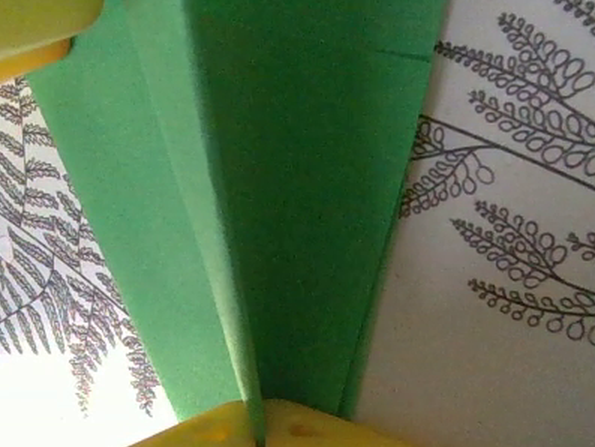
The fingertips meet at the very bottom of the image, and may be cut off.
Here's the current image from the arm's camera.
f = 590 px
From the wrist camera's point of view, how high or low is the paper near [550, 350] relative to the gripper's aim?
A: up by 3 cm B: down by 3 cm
A: up by 3 cm
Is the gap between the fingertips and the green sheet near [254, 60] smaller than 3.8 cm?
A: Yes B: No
B: No
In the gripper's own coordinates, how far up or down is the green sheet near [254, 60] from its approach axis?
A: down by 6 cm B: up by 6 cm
B: up by 6 cm
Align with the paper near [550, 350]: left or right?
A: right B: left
A: right
